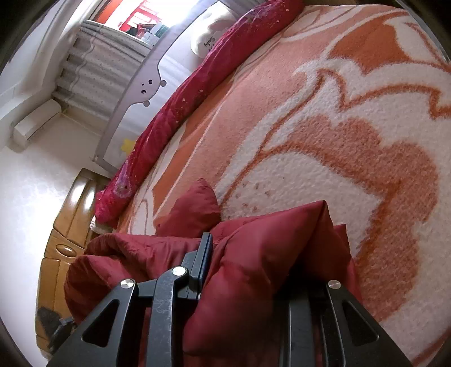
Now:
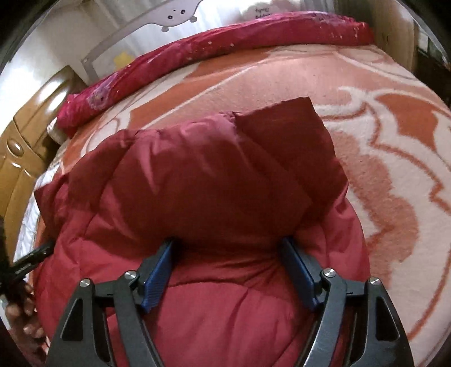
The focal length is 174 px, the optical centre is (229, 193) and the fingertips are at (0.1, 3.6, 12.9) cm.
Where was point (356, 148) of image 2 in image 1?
[327, 124]
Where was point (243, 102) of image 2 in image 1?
[224, 144]
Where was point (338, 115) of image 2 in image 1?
[300, 103]
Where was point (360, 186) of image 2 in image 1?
[342, 162]
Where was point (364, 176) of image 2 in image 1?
[345, 148]
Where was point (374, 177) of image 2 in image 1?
[355, 142]
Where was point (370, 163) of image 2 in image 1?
[346, 130]
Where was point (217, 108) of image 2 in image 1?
[208, 161]
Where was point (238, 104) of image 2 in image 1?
[220, 147]
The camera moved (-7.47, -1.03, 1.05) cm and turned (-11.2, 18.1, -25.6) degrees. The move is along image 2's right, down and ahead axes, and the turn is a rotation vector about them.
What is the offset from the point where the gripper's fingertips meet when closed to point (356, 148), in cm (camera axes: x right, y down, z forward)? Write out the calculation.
Same point in image 1: (327, 124)
Lens distortion: too large to triangulate
Depth ≈ 17.4 cm
Right of the camera ≈ 16.5 cm
Down from the camera ≈ -5.8 cm
From the fingertips = (right, down, depth) - fingertips = (16.5, -5.8, 17.4) - (0.1, 3.6, 12.9) = (16.4, -9.4, 4.5) cm
Between the fingers? no
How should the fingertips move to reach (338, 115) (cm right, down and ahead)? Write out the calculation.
Same point in image 1: (300, 103)
Lens distortion: too large to triangulate
Depth ≈ 20.7 cm
Right of the camera ≈ 16.7 cm
Down from the camera ≈ -11.9 cm
From the fingertips = (right, down, depth) - fingertips = (16.7, -11.9, 20.7) - (0.1, 3.6, 12.9) = (16.6, -15.5, 7.8) cm
Between the fingers? no
